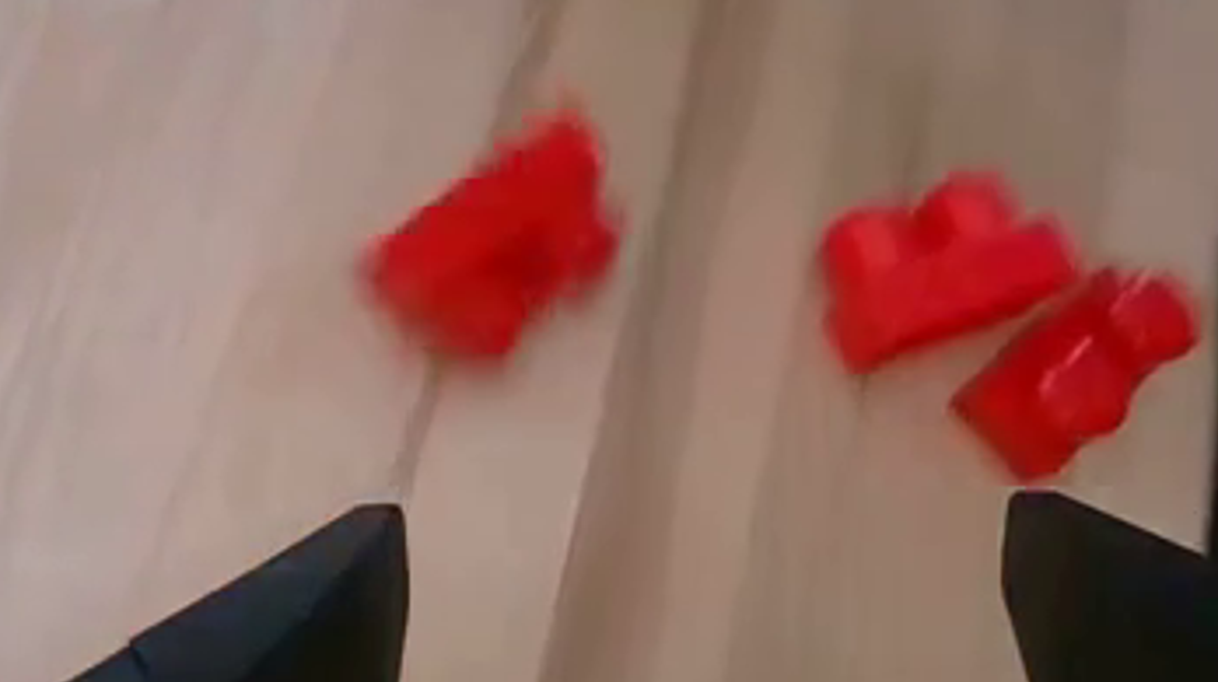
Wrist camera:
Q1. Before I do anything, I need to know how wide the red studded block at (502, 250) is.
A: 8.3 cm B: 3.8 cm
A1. B

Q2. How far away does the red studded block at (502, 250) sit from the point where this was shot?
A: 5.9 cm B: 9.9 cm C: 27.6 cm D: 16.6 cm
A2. C

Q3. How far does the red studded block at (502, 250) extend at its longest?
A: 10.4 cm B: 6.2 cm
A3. B

